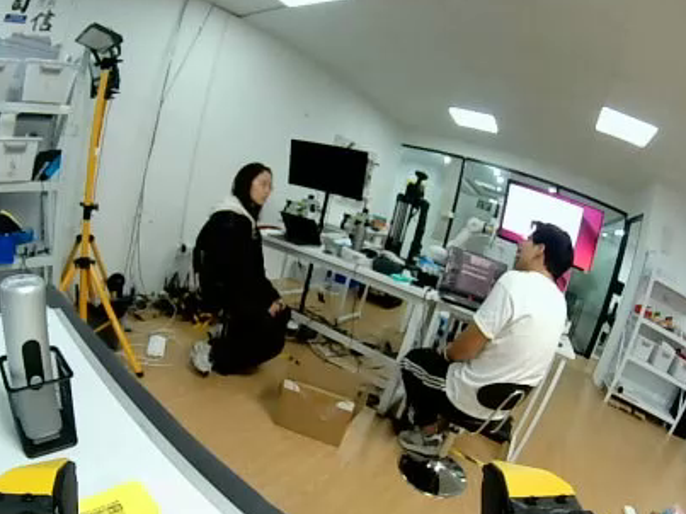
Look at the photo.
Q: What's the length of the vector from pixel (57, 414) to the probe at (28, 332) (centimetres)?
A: Roughly 10 centimetres.
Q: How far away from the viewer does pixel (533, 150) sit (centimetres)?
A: Roughly 474 centimetres.
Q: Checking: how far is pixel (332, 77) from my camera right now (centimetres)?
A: Roughly 408 centimetres.
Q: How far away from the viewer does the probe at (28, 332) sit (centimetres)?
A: Roughly 23 centimetres.
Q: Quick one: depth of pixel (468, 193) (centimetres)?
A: Roughly 552 centimetres.
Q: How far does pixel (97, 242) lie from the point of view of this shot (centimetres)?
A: Roughly 218 centimetres.
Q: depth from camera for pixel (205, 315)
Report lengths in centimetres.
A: Roughly 253 centimetres.
